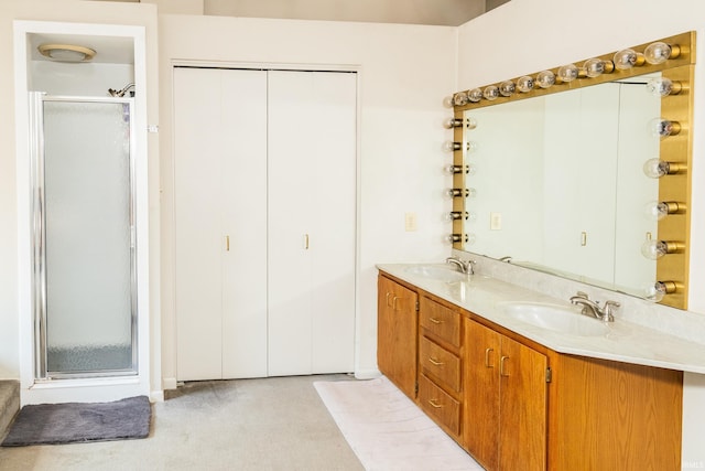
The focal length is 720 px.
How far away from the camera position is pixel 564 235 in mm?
3393

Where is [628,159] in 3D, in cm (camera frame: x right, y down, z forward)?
(113, -31, 292)

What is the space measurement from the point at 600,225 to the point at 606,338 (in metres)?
0.68

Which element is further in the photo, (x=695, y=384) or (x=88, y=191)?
(x=88, y=191)

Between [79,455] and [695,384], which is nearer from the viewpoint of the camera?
[695,384]

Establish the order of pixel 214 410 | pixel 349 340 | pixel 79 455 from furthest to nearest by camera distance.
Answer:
1. pixel 349 340
2. pixel 214 410
3. pixel 79 455

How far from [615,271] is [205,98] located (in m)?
2.67

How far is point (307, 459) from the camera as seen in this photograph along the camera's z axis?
3.36 meters

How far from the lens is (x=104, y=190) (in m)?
4.16

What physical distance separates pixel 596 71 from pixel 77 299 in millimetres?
3054

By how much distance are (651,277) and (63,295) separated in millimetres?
3149

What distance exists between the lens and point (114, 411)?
155 inches

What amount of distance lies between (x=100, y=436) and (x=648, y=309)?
104 inches

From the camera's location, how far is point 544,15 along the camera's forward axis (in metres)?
3.53

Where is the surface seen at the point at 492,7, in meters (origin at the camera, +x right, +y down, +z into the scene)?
(1.03, -1.67, 5.24)

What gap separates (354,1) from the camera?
511 centimetres

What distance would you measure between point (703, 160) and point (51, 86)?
12.6 feet

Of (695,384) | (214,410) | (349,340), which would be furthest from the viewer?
(349,340)

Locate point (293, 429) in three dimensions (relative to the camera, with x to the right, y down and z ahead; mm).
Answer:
(-307, 1010, 3736)

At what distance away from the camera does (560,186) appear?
3.44 meters

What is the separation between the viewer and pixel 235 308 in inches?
179

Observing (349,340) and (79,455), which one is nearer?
(79,455)

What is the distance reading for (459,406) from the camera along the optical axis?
330 cm
